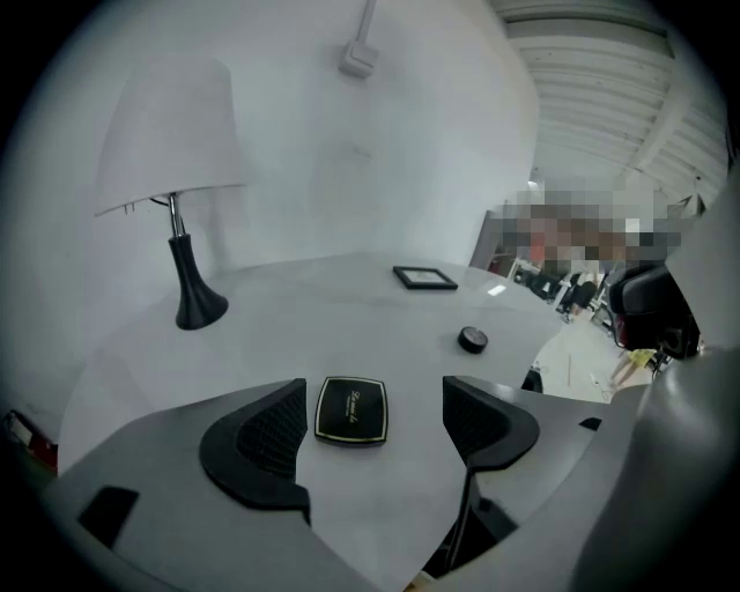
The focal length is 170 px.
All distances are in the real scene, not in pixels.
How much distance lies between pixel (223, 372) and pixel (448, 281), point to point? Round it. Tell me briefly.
Around 51 centimeters.
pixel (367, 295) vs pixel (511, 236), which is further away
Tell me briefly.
Pixel (511, 236), I'd say.
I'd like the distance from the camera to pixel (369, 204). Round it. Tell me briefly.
Approximately 51 centimeters.
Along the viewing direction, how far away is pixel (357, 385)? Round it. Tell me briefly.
It's 17 centimeters away.
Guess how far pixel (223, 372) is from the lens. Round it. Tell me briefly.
Maybe 16 centimeters.
